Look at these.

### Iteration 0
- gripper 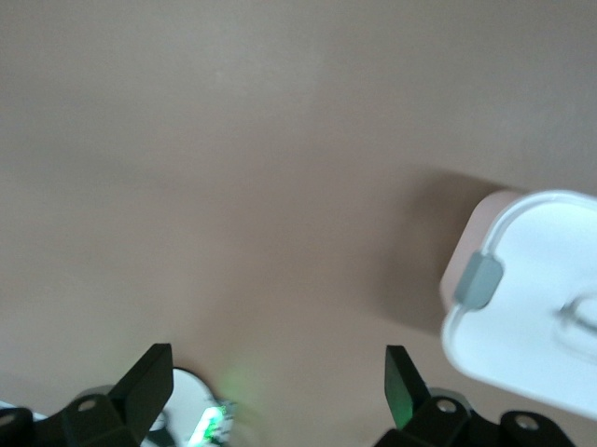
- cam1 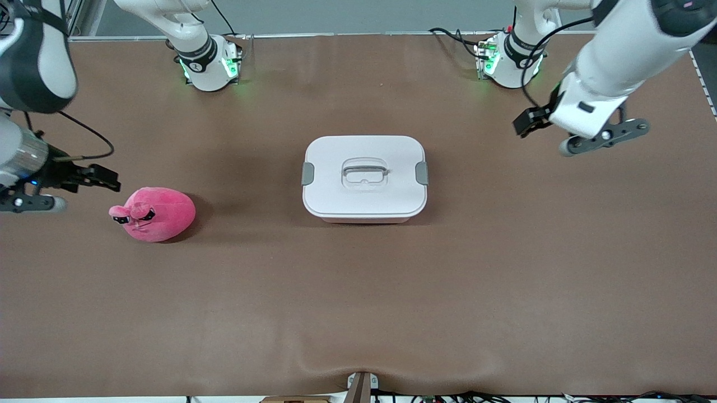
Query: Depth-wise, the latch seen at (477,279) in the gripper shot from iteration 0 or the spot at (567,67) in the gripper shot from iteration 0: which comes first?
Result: That's the latch seen at (477,279) in the gripper shot from iteration 0.
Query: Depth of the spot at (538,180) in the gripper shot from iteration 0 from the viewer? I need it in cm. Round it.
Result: The spot at (538,180) in the gripper shot from iteration 0 sits about 50 cm away.

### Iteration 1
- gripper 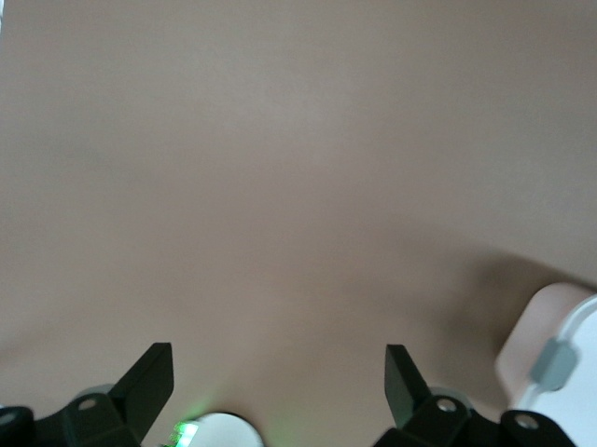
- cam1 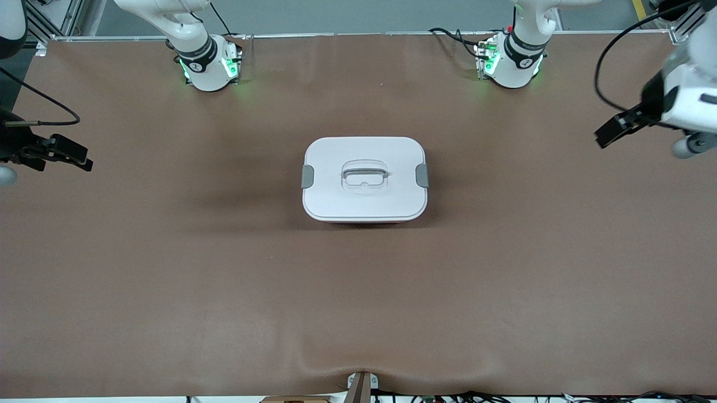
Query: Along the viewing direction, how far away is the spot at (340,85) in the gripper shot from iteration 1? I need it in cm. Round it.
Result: 57 cm or so.
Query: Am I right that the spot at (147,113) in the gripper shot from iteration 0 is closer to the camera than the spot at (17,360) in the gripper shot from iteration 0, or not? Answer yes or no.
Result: Yes.
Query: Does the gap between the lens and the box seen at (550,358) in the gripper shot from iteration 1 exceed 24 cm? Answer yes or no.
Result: Yes.
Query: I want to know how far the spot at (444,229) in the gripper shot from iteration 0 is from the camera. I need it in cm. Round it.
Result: About 54 cm.
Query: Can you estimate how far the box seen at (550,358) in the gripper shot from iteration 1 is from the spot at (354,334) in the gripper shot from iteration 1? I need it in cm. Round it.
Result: Straight line: 30 cm.
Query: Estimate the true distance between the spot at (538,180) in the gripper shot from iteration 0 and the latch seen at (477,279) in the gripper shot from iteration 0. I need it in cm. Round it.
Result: Just about 22 cm.
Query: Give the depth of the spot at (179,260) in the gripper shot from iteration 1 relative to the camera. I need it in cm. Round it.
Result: About 67 cm from the camera.
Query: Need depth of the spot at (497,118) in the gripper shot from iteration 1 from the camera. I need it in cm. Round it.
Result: Approximately 55 cm.
